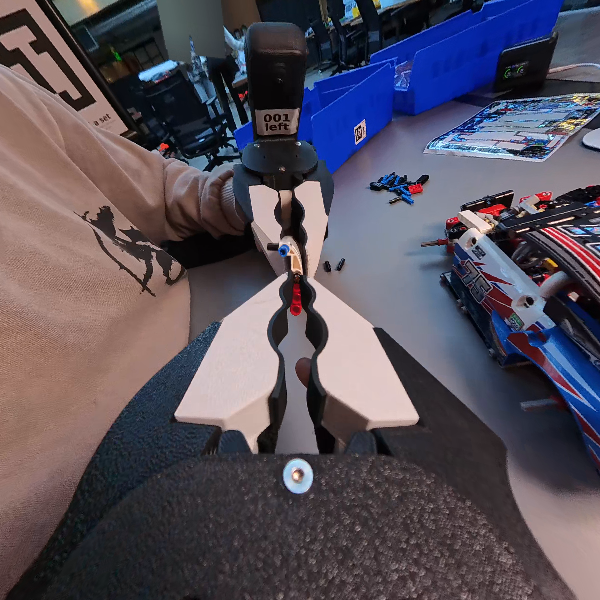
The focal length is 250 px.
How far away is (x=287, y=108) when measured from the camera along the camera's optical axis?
0.218 meters

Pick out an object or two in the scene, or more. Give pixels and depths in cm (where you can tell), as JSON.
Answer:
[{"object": "blue pin", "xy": [283, 250], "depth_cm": 15.8}, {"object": "part-built race car", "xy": [519, 292], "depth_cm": 15.5}, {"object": "booklet", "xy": [516, 130], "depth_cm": 35.6}, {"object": "small red beam", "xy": [296, 298]}]

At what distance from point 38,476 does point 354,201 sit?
0.414m

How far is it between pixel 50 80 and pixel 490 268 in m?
0.862

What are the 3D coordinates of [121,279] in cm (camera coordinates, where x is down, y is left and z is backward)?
(-2.1, 18.1, -25.6)

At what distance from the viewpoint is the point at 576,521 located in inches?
4.68

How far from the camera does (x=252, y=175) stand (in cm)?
23.1

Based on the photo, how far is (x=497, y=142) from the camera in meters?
0.350

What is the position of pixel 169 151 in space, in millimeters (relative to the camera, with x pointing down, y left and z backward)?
(-2131, 1870, -3617)

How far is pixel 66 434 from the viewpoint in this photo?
160 millimetres

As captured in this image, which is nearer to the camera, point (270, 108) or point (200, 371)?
point (200, 371)

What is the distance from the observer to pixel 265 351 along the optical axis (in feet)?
0.273

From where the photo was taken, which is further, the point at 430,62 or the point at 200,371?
the point at 430,62

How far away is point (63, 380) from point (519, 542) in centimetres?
24.1

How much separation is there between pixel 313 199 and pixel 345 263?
0.312 feet

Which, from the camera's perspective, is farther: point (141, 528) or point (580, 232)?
point (580, 232)

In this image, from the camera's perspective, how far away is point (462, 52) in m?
0.467

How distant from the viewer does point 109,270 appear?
9.80 inches
